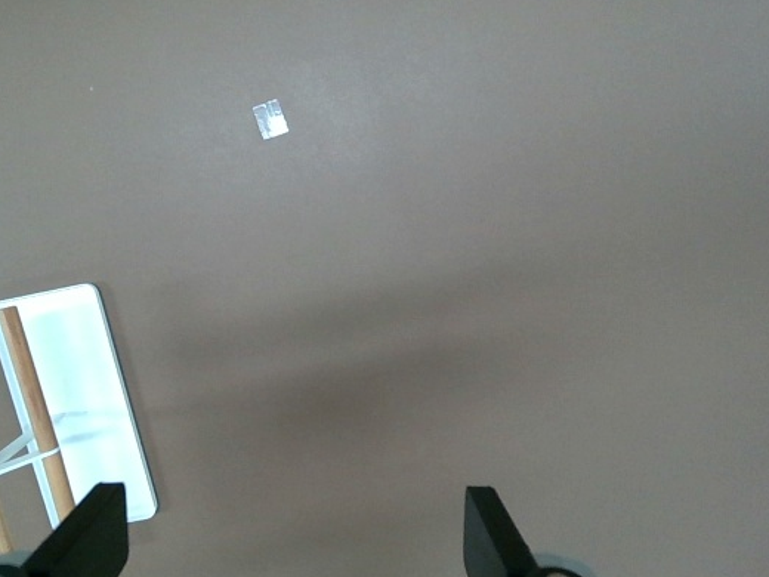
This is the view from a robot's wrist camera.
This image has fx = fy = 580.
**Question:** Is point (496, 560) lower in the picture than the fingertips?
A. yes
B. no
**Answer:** A

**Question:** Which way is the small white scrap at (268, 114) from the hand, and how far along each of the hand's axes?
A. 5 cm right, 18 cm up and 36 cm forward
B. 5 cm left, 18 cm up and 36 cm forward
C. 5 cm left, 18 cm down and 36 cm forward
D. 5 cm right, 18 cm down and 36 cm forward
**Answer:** B

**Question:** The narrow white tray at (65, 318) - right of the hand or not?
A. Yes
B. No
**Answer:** B

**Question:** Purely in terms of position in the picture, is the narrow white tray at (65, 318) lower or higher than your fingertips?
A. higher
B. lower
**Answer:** A

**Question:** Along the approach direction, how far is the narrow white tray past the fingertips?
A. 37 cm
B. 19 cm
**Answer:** A

